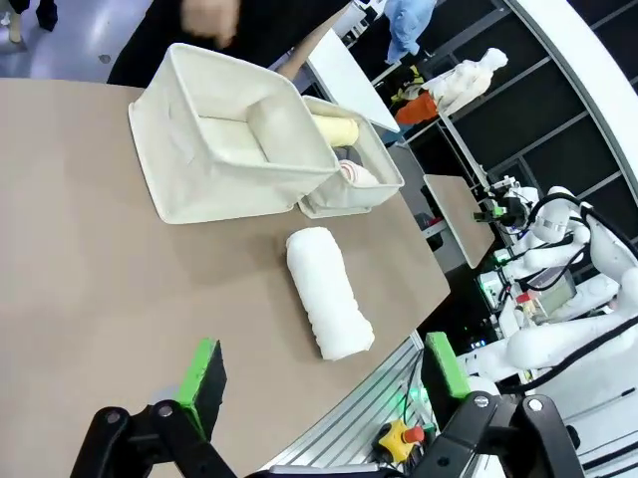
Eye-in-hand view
Prompt: Estimate the camera's range to point [105, 451].
Response: roughly 2.9 inches

Prompt: point [295, 205] vs the white towel at [328, 293], which is further away
Response: point [295, 205]

Prompt: How far is point [447, 231] from where the picture was taken?
Response: roughly 77.3 inches

